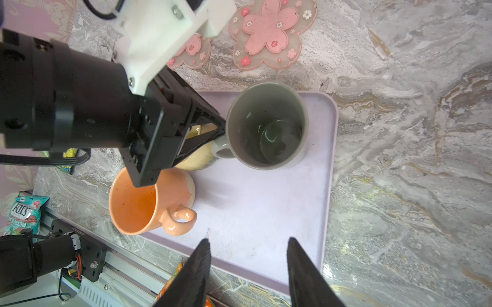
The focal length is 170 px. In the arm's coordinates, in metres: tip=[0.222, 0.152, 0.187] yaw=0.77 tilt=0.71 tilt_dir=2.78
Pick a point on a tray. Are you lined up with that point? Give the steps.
Tray: at (255, 208)
Spot straight below the gripper: (285, 204)
Gap right in the picture ~ -0.046 m
Gap up in the picture ~ -0.007 m
Picture right, in the arm's axes = (cos(yaw), sin(yaw)) = (cos(0.77), sin(0.77)) = (0.718, 0.696)
Picture up, in the arm's axes = (-sin(yaw), cos(yaw)) = (-0.696, 0.718)
Move = gap right * picture right + gap up * picture up = -0.046 * (0.718, 0.696) + (-0.007) * (-0.696, 0.718) = (-0.028, -0.037) m
Goal = tip + move = (0.222, 0.152) + (-0.028, -0.037) = (0.194, 0.115) m
Length of the move = sqrt((-0.028)**2 + (-0.037)**2) = 0.046 m
Lined up (within 0.02 m)? 0.046 >= 0.02, so no
